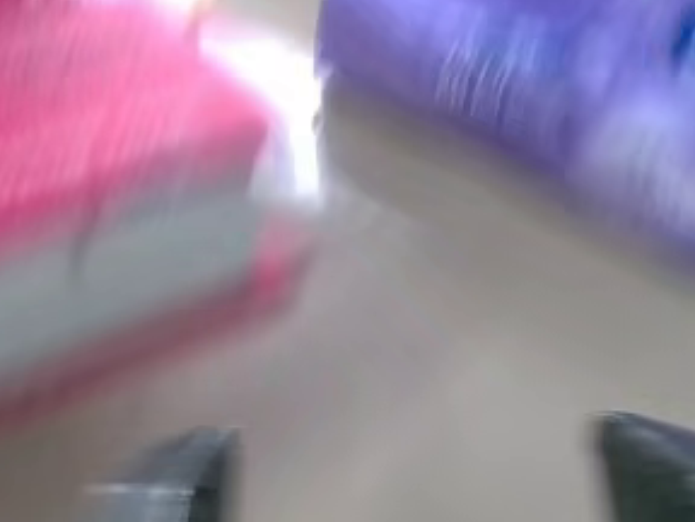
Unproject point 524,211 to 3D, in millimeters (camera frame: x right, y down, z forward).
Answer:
(38, -10, 211)

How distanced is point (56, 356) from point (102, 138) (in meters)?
0.030

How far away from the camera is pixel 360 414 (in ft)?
0.511

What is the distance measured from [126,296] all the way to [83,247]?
0.40 inches

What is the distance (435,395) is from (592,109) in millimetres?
72

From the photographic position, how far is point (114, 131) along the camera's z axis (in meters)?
0.131

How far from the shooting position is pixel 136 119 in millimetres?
134

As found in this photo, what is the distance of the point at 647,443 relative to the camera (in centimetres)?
8.7

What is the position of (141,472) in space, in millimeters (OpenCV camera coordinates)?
(-18, 18, 81)

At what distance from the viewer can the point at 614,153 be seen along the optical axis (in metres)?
0.196

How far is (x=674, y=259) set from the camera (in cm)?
19.7

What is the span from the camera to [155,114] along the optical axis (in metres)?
0.135

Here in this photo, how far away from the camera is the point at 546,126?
0.204 meters

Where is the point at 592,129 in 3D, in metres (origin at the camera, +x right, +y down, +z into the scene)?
(0.049, -0.026, 0.198)

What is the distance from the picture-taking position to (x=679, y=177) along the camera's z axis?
19.0cm

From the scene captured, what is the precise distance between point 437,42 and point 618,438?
13.8cm
